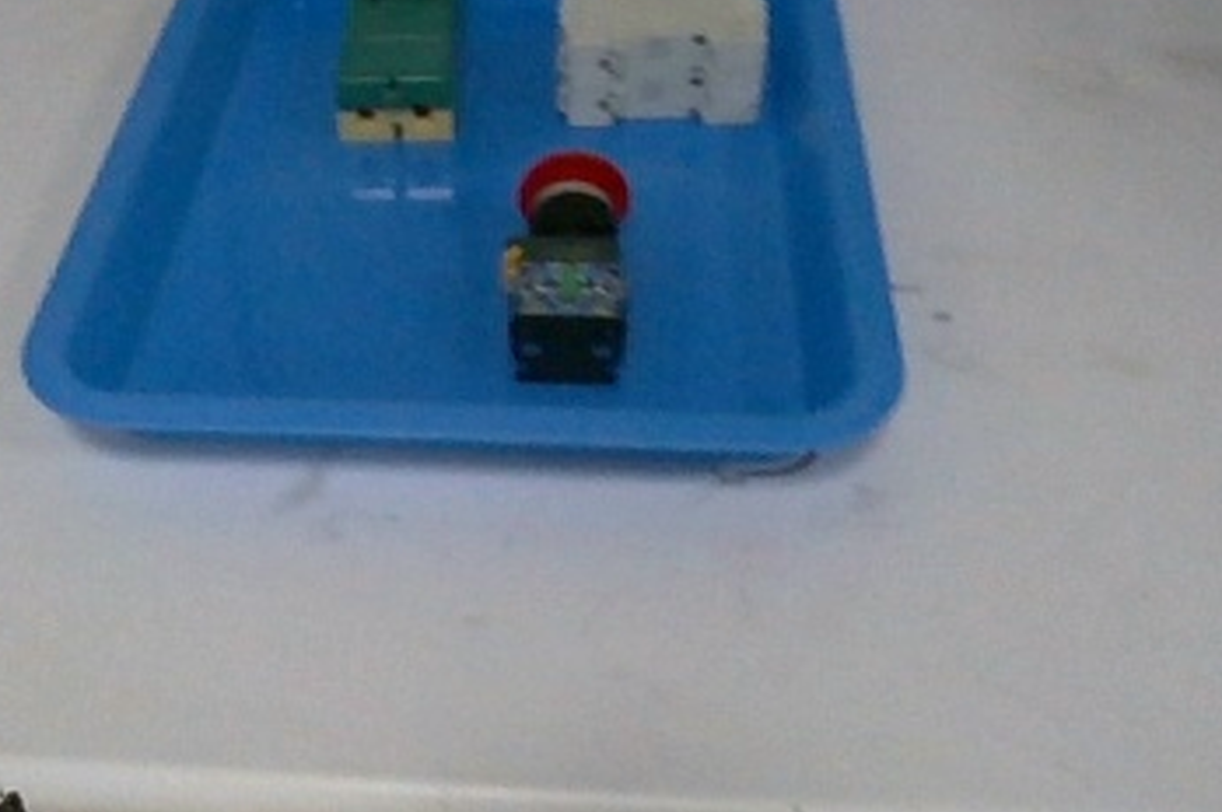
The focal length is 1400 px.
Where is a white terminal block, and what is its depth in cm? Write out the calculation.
Pixel: (656, 47)
Endpoints: (561, 42), (765, 42)
Apparent size = 765 − 561 = 204 px
Real size ≈ 7.6 cm
Depth = focal length × real size / apparent size = 1400 × 7.6 / 204 = 52.2 cm
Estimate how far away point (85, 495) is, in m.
0.440
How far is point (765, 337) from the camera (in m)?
0.464
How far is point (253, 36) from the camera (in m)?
0.597
